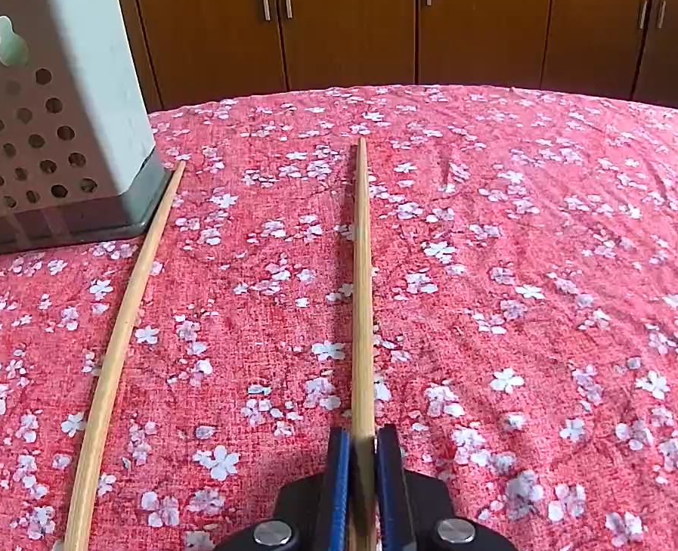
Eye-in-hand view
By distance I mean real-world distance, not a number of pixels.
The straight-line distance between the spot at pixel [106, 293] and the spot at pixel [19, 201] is 8 cm.
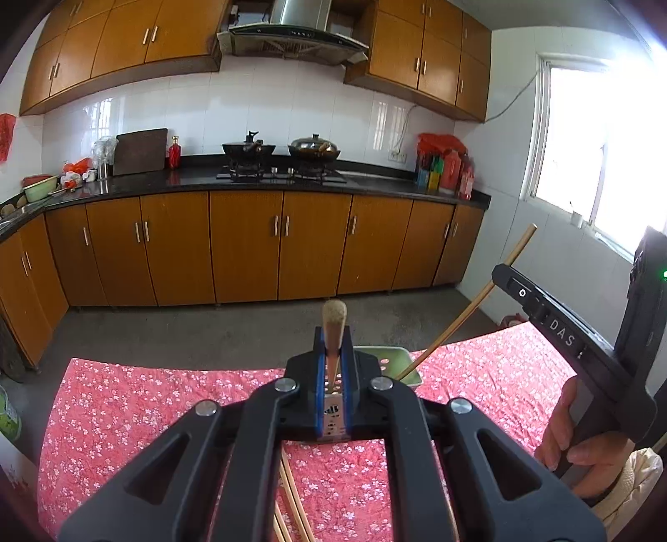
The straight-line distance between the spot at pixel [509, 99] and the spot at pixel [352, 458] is 231 cm.
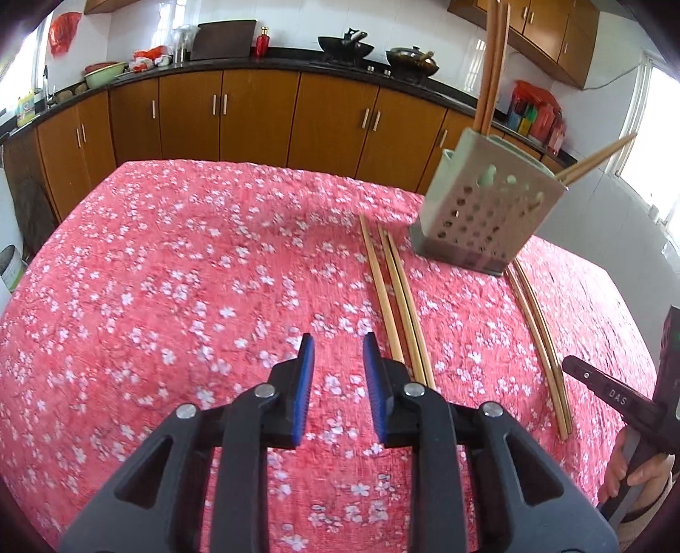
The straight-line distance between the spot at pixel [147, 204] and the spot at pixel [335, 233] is 23 cm.
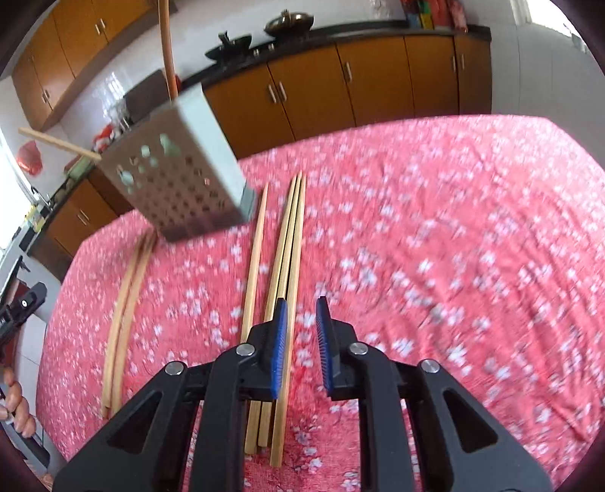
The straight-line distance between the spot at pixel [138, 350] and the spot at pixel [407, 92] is 160 cm.
